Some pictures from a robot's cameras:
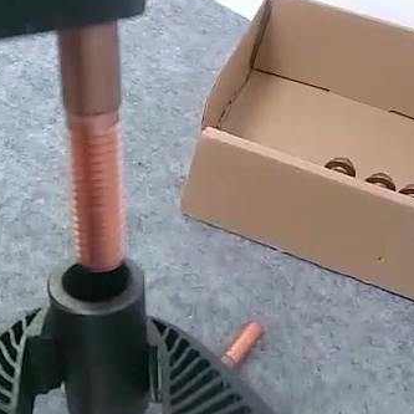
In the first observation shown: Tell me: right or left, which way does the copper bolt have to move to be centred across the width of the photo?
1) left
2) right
2
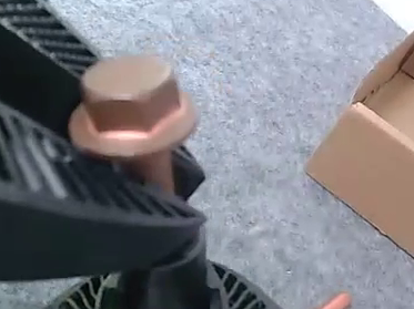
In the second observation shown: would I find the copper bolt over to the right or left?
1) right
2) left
2
